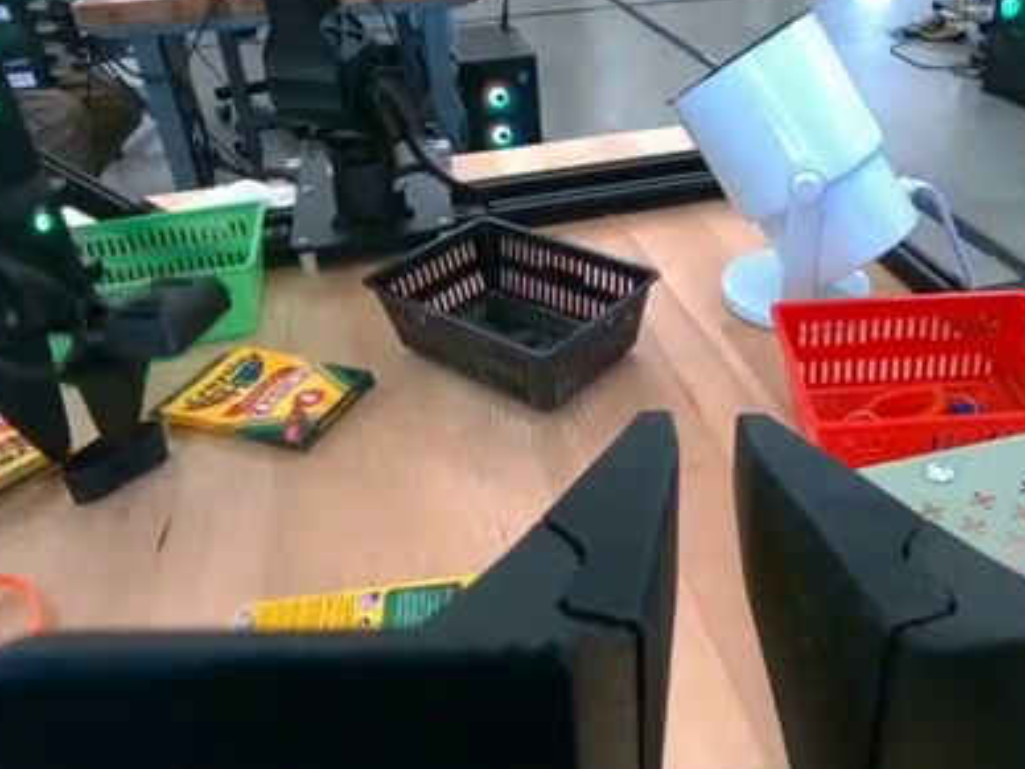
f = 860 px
1. Assuming x increases rightward, does the yellow crayon box at [270, 397] have a larger x-coordinate than the image's centre pixel? Answer in JSON.
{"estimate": "no"}
2. Say someone nudges the yellow crayon box at [270, 397] straight away from the middle of the picture. Would it slide right or left? Answer in JSON.
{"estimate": "left"}
